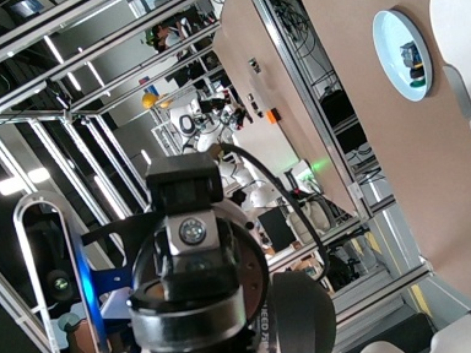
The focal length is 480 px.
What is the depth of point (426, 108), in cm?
98.2
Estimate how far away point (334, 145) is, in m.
2.18
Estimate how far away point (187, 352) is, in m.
0.25
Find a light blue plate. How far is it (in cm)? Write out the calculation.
Position in the image: (393, 27)
Edge pixels: (382, 12), (424, 96)
Size in the image = √((424 - 382)² + (96 - 12)²) = 94 px
Actual size ≈ 17.7 cm
Depth = focal length × actual size / size in the image = 480 × 17.7 / 94 = 90.4 cm
